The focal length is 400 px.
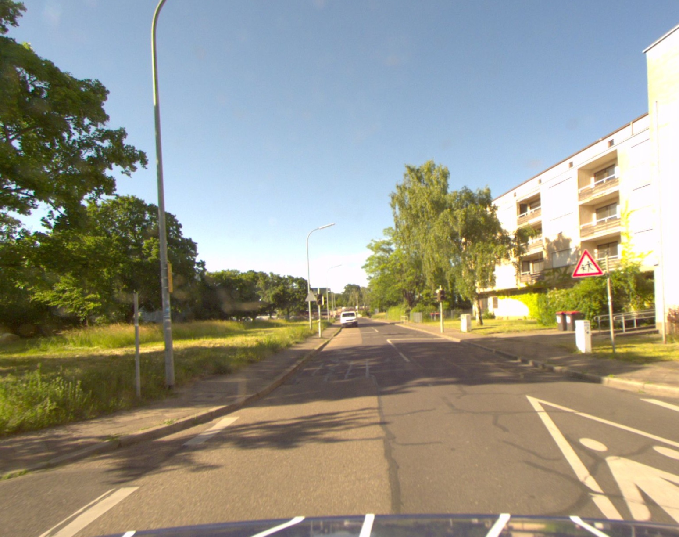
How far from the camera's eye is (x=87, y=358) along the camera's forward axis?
1584 centimetres

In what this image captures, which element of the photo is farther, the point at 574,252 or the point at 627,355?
the point at 574,252

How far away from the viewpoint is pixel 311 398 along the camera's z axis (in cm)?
829

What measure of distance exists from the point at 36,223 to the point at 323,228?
21373 mm

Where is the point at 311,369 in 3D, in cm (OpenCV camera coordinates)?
(-87, 334, 1294)

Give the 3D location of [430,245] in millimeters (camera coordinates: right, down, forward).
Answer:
(6179, -1451, 26584)

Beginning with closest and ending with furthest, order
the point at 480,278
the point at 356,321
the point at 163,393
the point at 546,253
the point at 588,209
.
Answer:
the point at 163,393
the point at 480,278
the point at 588,209
the point at 546,253
the point at 356,321

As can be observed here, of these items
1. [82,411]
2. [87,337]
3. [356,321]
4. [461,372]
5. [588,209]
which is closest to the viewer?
[82,411]

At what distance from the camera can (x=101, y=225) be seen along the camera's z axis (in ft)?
48.3

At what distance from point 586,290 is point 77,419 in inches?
885

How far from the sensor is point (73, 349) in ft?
65.3

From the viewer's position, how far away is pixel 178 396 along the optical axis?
834cm

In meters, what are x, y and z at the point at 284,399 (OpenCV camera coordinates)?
(-1.15, 2.81, 8.39)

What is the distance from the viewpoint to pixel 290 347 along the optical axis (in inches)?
771

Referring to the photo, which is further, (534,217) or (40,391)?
(534,217)

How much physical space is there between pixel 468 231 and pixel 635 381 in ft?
63.7

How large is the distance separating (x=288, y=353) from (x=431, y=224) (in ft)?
48.6

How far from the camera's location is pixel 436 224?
25913mm

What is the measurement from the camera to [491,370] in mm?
10495

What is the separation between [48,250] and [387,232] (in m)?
50.1

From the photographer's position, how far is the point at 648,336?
15.5 metres

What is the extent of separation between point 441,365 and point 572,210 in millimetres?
25525
